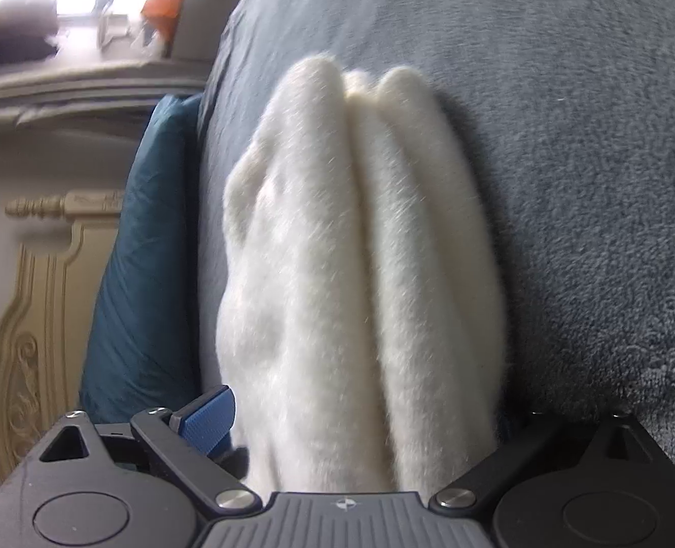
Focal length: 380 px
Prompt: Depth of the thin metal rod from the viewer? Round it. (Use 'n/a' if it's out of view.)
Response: n/a

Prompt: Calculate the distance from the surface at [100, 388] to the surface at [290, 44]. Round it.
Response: 93 cm

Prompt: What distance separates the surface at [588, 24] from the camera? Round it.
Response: 8 cm

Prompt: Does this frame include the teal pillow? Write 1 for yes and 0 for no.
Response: 1

